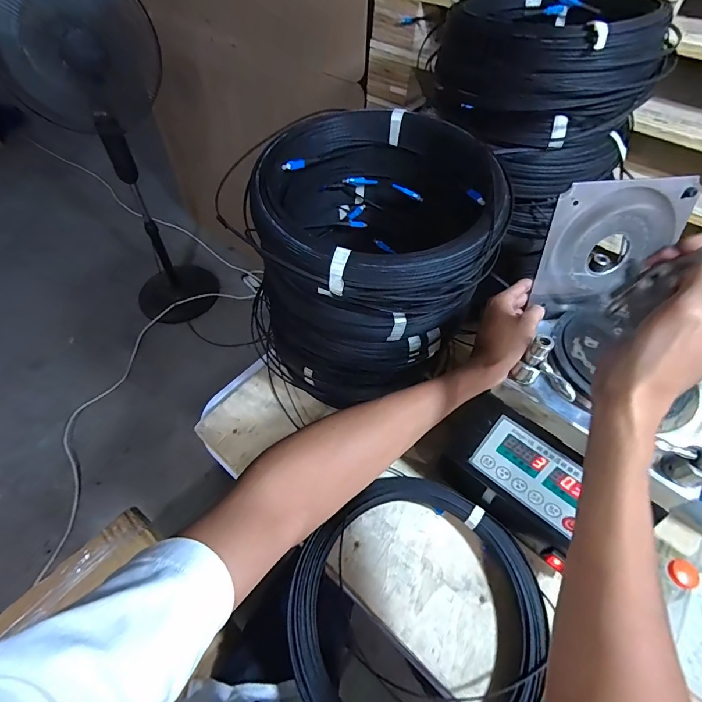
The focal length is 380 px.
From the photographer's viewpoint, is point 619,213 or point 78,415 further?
point 78,415

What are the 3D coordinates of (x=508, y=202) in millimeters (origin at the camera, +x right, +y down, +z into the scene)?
(178, -170, 433)

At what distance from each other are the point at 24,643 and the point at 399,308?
0.373 m

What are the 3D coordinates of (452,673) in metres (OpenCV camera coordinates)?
(0.124, 0.396, 0.502)

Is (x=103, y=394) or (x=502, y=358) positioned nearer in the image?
(x=502, y=358)

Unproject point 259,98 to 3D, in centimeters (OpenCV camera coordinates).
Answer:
(-38.4, -105.5, 153.1)

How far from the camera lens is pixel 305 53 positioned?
1.440 meters

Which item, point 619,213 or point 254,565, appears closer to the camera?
point 254,565

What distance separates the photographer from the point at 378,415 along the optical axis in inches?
14.24

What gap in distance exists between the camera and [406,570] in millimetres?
559

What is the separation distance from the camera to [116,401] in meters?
1.612

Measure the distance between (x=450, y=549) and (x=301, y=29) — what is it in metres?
1.749

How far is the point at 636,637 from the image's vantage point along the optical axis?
25.4 centimetres

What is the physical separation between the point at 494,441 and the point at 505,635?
24.8 cm

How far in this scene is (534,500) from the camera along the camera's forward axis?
0.493 metres

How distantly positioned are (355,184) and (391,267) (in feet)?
0.969

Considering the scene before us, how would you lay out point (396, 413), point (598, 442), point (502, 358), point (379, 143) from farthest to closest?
point (379, 143) > point (502, 358) > point (396, 413) > point (598, 442)

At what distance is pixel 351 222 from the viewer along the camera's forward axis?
2.135ft

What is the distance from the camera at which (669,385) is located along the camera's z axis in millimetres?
261

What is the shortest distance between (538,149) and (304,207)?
0.358 m

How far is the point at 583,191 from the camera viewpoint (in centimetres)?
41.9

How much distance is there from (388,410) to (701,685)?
0.540 meters

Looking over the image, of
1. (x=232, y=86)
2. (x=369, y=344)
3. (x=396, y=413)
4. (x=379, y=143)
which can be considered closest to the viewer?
(x=396, y=413)
